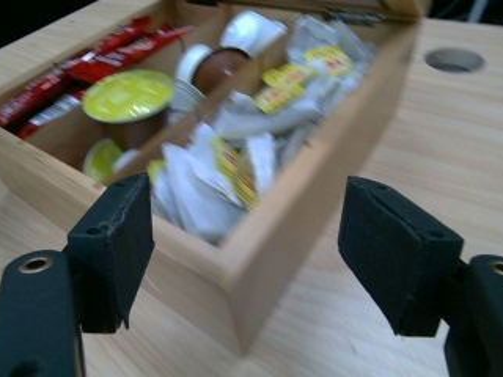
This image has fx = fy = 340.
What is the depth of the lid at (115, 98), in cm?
19.0
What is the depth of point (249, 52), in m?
0.251
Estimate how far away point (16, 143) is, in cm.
19.0
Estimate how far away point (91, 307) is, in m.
0.072
